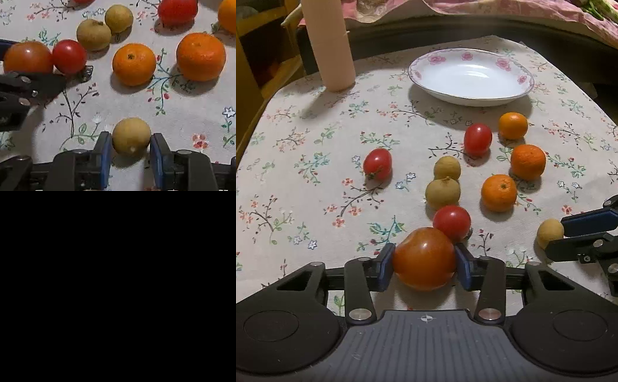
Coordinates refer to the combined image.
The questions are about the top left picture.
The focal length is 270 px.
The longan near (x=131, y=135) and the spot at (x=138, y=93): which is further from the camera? spot at (x=138, y=93)
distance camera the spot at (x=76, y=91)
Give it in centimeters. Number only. 21.7
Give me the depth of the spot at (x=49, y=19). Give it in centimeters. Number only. 26.9
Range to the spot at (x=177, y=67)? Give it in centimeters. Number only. 20.7
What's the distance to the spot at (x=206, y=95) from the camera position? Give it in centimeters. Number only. 18.9
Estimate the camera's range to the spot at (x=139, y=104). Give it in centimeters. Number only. 19.8
